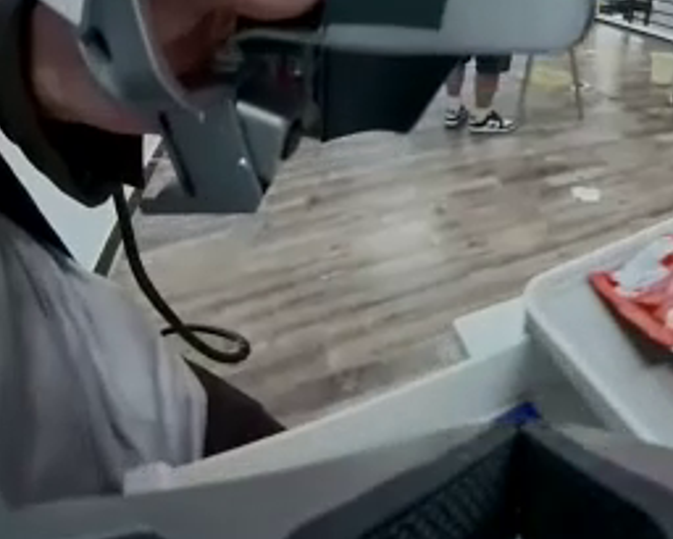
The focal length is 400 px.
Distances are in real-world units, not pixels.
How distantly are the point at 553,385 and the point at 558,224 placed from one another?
143.4 centimetres

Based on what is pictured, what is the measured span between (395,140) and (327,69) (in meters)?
2.083

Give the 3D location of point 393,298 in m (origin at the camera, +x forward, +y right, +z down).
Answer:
(1.299, 0.176, 0.094)

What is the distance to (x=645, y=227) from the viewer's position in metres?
1.213

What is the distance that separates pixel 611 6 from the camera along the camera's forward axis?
3.682 meters

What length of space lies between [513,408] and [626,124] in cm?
251.4

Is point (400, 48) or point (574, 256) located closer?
point (400, 48)

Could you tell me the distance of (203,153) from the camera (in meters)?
0.145

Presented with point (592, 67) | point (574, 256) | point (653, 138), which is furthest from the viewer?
point (592, 67)

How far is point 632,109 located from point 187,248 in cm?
270.7

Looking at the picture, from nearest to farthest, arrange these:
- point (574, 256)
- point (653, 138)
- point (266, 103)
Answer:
point (266, 103) → point (574, 256) → point (653, 138)

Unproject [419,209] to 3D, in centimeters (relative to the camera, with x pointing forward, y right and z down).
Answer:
(161.5, 32.7, -24.7)

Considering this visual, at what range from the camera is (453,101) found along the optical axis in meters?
2.234

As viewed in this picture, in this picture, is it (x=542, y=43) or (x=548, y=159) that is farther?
(x=548, y=159)

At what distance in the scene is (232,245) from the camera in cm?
170.5

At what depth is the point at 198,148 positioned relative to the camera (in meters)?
0.144

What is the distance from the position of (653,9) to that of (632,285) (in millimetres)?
5764

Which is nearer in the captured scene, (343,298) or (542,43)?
(542,43)

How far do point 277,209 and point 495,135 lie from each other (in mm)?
1206

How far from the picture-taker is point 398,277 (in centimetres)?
136.0

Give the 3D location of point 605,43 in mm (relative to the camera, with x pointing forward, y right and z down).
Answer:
(3299, 2827, -2626)

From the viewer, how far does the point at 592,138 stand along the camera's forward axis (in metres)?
1.785

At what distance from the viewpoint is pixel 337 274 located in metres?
1.441
